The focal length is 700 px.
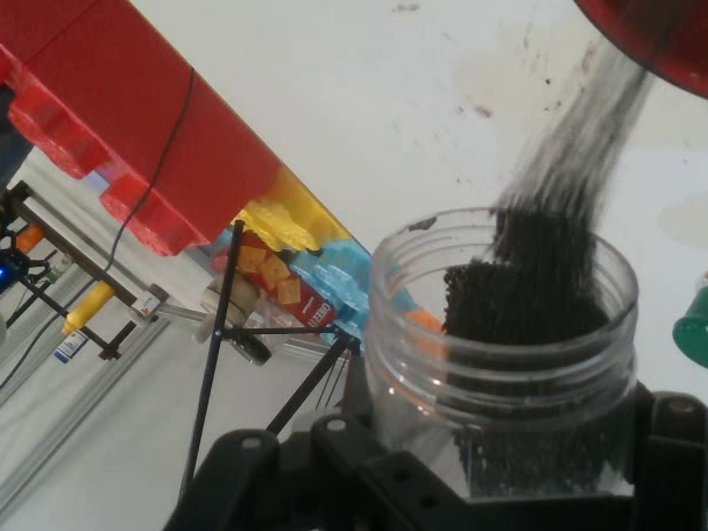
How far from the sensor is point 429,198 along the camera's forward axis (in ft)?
1.837

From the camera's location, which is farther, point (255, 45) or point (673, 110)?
point (255, 45)

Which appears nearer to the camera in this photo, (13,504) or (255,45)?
(255,45)

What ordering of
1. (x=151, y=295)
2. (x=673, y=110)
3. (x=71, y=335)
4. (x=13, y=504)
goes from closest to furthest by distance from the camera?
(x=673, y=110)
(x=151, y=295)
(x=71, y=335)
(x=13, y=504)

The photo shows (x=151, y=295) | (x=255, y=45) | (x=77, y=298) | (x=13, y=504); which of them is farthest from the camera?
(x=13, y=504)

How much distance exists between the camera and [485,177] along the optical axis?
0.487 meters

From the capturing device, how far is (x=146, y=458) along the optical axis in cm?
213.7

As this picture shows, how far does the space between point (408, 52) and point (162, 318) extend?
221.4 cm

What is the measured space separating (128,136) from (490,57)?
56.3 centimetres

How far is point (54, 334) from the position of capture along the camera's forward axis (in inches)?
104.30

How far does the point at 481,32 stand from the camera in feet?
1.252

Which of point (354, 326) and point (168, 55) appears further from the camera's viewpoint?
point (354, 326)

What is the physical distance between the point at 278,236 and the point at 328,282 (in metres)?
0.104

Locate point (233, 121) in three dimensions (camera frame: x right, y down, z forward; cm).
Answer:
(-15.3, -18.3, 89.4)

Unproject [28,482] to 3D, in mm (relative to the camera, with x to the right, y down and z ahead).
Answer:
(-1117, 747, 2442)

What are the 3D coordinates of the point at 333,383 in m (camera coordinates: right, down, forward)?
(-0.040, 0.234, 1.389)

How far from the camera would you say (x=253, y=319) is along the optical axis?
118.8cm

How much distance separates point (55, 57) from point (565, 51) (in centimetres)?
64.6

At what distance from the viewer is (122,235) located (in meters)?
1.575

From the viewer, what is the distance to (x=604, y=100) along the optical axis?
365mm

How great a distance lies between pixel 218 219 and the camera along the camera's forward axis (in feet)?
2.915

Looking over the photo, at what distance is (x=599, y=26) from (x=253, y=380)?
1576 millimetres

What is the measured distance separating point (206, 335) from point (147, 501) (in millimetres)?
1097
